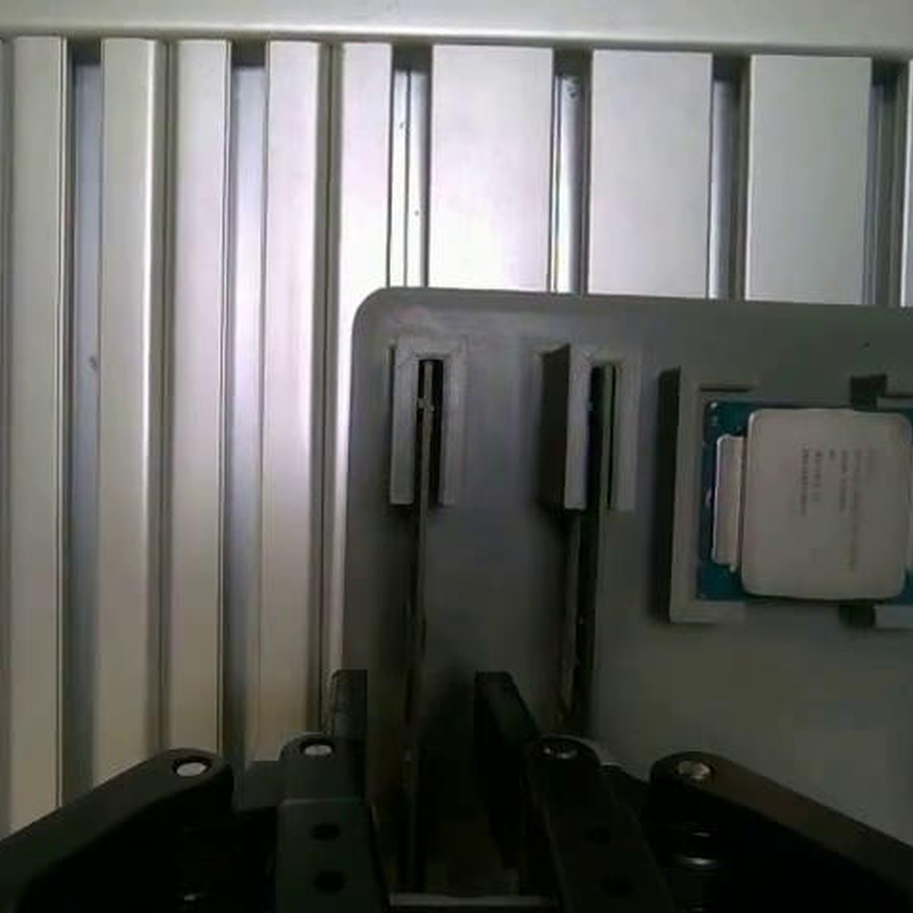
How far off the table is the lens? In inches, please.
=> Roughly 7.3 in
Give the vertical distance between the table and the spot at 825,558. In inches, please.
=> Roughly 0.9 in
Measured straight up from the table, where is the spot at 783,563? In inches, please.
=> Roughly 0.9 in
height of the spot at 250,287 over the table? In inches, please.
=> Roughly 0.0 in
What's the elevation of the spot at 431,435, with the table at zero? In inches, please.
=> Roughly 1.0 in
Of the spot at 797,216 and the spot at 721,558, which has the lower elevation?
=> The spot at 797,216
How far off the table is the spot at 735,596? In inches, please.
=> Roughly 0.8 in
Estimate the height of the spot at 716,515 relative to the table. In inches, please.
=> Roughly 0.8 in
